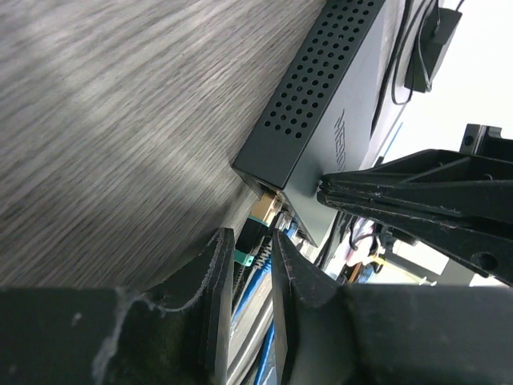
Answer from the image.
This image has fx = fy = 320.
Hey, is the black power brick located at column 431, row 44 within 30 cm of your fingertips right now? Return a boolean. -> false
